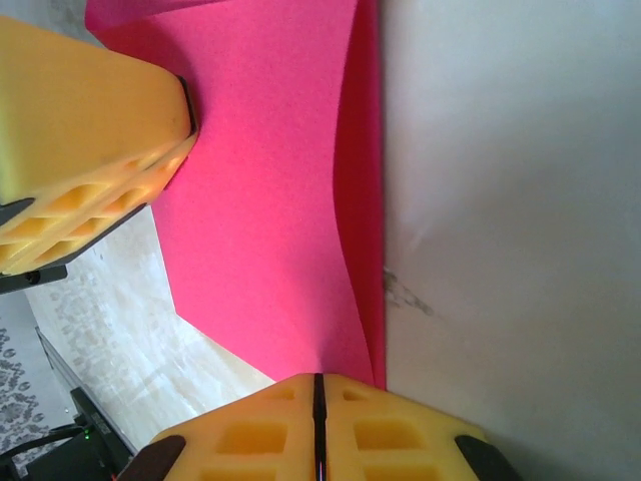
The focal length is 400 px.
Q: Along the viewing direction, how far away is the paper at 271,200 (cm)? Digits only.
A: 8
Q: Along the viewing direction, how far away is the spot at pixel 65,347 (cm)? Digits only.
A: 42
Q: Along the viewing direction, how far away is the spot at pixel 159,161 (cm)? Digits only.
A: 9
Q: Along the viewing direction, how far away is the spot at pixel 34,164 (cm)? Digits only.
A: 7
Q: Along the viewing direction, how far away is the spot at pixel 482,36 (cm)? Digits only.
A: 5
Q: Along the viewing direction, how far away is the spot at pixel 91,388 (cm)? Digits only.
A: 39
